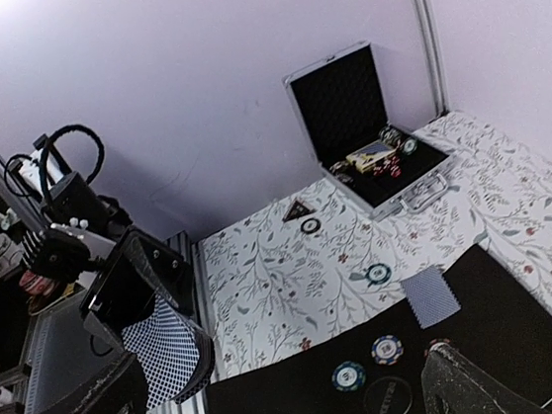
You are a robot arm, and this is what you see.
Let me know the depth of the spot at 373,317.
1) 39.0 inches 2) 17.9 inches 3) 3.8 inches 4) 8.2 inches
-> 2
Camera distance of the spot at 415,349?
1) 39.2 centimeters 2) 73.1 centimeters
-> 1
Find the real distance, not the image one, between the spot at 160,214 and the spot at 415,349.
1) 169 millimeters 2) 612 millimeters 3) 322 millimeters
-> 2
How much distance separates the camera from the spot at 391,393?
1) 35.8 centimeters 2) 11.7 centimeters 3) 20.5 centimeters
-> 1
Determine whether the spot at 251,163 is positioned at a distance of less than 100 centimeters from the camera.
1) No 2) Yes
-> 2
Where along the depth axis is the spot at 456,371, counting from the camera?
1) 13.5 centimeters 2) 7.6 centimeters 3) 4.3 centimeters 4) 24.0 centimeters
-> 2
